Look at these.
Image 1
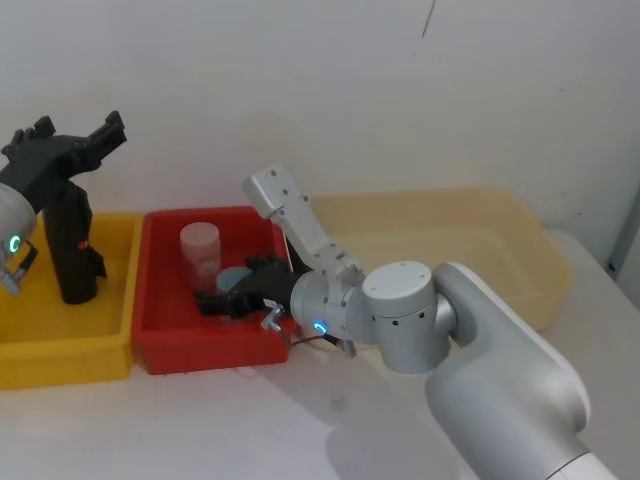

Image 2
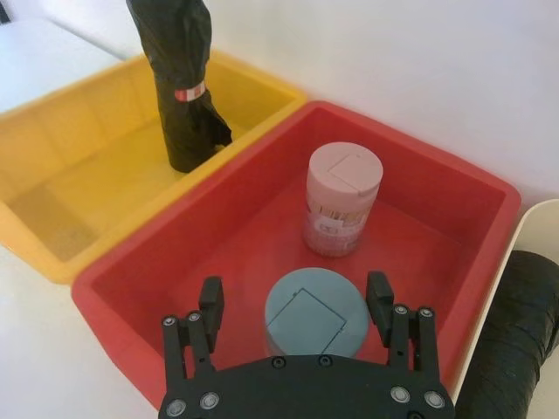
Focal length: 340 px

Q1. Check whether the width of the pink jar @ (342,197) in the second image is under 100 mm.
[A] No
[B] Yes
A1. B

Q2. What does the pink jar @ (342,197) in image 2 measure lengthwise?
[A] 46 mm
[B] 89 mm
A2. B

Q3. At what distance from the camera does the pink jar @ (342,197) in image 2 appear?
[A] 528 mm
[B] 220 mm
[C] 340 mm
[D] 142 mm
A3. B

